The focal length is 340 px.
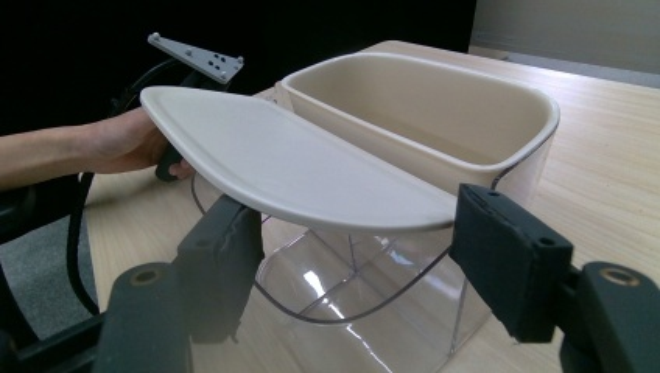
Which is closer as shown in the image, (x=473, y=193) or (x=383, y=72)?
(x=473, y=193)

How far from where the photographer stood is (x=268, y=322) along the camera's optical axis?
241 mm

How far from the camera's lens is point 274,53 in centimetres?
100.2

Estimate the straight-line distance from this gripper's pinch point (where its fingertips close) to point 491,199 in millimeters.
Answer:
42

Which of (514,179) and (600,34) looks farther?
(600,34)

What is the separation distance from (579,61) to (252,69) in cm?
146.3

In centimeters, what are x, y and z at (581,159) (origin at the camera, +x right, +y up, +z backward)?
(24.3, 2.6, -32.4)

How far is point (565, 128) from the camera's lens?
1.210 ft

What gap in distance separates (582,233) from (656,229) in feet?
0.16

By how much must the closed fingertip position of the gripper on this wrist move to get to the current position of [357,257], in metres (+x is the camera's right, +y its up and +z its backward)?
(0.014, -0.051, -0.160)

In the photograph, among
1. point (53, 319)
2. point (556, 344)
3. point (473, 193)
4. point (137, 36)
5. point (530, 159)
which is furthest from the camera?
point (53, 319)

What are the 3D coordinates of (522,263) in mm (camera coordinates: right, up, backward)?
(41, -16, -72)

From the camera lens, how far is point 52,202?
3.974ft

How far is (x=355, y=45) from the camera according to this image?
3.673 feet

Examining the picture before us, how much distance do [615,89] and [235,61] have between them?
0.46 metres

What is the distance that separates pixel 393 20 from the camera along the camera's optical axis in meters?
1.14

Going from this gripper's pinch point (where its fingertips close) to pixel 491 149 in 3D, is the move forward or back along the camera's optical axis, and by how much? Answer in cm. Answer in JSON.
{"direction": "forward", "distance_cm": 8.4}

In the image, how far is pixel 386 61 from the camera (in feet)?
0.77

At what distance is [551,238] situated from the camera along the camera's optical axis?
0.230 ft

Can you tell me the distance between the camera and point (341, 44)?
1.09 m

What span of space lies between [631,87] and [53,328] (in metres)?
1.53

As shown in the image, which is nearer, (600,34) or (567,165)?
(567,165)

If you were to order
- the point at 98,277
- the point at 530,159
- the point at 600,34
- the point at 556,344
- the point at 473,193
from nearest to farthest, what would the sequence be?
1. the point at 473,193
2. the point at 530,159
3. the point at 556,344
4. the point at 98,277
5. the point at 600,34

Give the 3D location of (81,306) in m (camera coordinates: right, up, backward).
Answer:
(-0.830, -0.406, -1.125)

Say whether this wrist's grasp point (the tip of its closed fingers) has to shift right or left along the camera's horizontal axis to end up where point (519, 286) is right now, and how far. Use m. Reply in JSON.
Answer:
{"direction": "right", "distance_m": 0.032}

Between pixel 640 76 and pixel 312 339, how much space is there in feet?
5.81

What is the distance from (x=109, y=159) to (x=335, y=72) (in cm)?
25.5
